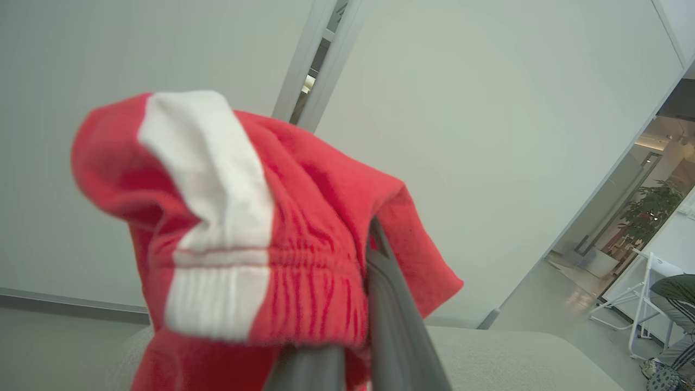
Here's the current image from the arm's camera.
Q: Tell me the distance from the viewpoint to the spot at pixel 592,176. Tell me briefly.
A: 850 millimetres.
Q: How far does the spot at pixel 622,316 lie from the point of view of this shot? Answer in a sentence.
A: The camera is 2580 millimetres from the spot at pixel 622,316.
Q: Looking at this photo, what's the depth of the spot at pixel 57,110? Tell me briefly.
A: 395 millimetres from the camera.
Q: What's the z-distance of the spot at pixel 455,164 from the camera? Answer in a sentence.
A: The spot at pixel 455,164 sits about 665 millimetres away.
Q: Could you estimate how far the spot at pixel 586,43 is from the camera? Tell me briefly.
A: Depth: 611 millimetres.
Q: quick q: the spot at pixel 635,60 under 500 millimetres from the cam?
A: no
Q: Given 300 millimetres, is the spot at pixel 449,114 nearer the camera than that?
A: no
